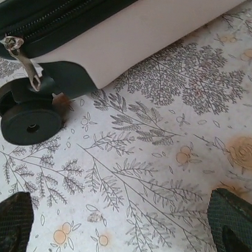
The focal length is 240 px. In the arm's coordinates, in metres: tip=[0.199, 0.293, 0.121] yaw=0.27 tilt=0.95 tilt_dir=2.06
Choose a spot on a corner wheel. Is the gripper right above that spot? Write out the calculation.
Corner wheel: pixel (32, 126)
Going straight down, the gripper lands at: (160, 219)
Offset right in the image ~ -0.115 m
Offset up in the image ~ 0.088 m
Image right, in the arm's axes = (cos(yaw), sin(yaw)) = (cos(0.27), sin(0.27)) = (0.964, 0.267)
Image up, in the arm's axes = (-sin(yaw), cos(yaw)) = (-0.267, 0.964)
Move = offset right * image right + offset up * image up = -0.115 * (0.964, 0.267) + 0.088 * (-0.267, 0.964) = (-0.134, 0.054) m
New position = tip + move = (0.199, 0.293) + (-0.134, 0.054) = (0.065, 0.347) m
Distance to move = sqrt((-0.134)**2 + 0.054**2) = 0.144 m
Lined up (within 0.02 m)? 0.144 >= 0.02, so no
